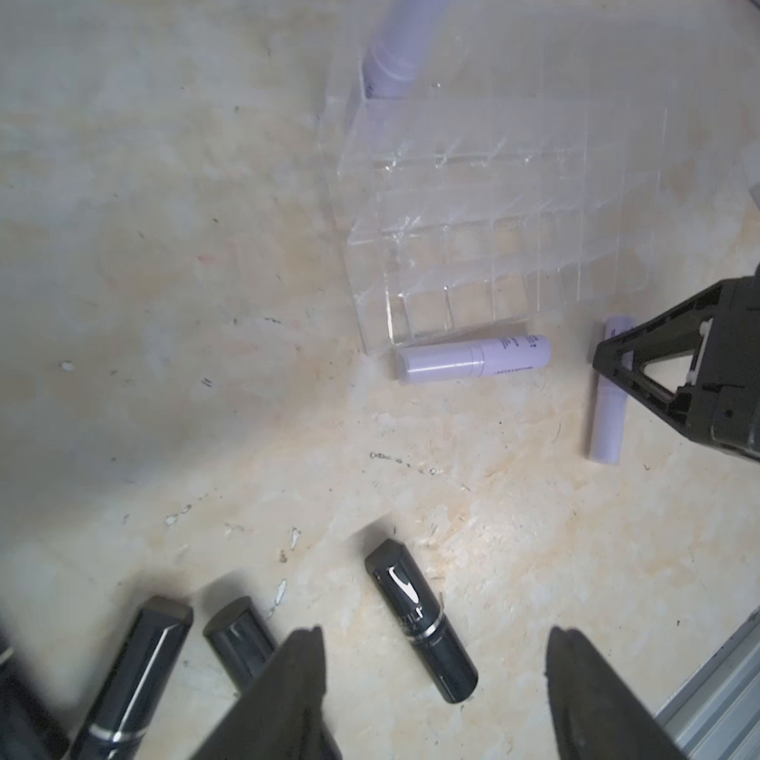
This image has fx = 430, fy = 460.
Is the lilac tube at x=505, y=354 left or right of the gripper, and by how much?
Answer: 0.04 m to the right
Would the lilac tube at x=505, y=354 remain out ahead of the end effector after it moves 0.07 m forward?
Answer: Yes
